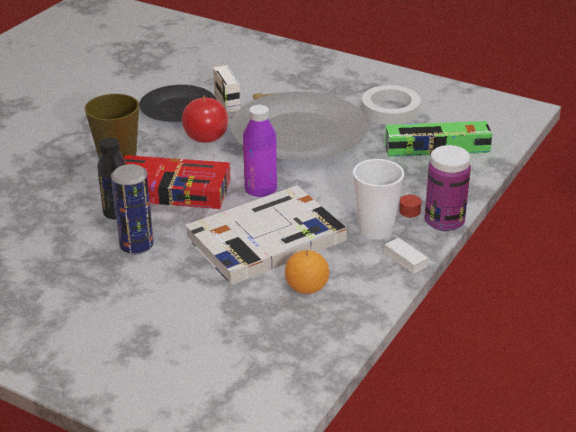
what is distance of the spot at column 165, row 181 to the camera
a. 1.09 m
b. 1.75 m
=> b
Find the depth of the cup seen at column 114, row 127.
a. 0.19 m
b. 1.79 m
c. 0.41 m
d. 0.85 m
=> b
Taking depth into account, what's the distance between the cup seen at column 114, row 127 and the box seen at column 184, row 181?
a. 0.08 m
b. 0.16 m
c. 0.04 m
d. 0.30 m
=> b
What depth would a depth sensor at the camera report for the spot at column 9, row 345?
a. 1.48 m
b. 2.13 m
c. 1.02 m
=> a
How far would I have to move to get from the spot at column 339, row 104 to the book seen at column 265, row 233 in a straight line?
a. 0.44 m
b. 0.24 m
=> a
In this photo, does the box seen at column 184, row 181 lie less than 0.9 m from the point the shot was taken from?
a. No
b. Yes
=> a
